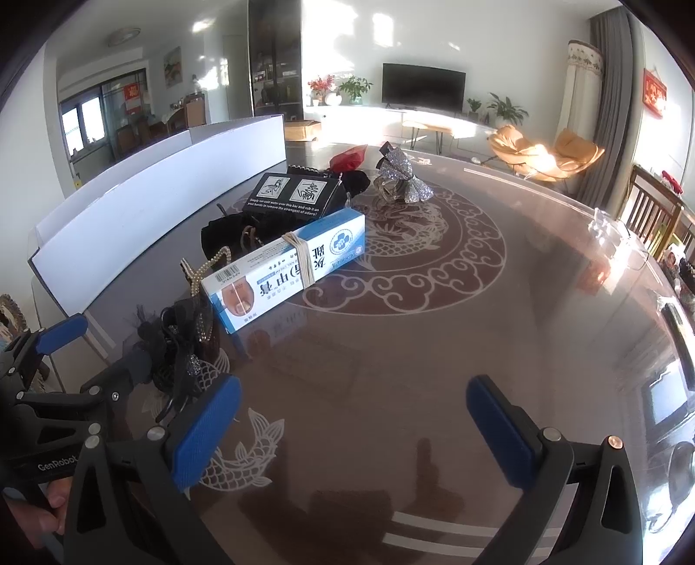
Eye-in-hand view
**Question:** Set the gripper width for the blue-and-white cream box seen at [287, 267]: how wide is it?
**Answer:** approx. 4.6cm

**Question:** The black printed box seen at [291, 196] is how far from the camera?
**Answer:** approx. 25.6cm

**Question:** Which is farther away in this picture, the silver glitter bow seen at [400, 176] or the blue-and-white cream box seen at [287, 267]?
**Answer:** the silver glitter bow

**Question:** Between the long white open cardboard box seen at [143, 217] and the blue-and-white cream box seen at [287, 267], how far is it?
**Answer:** approx. 23.9cm

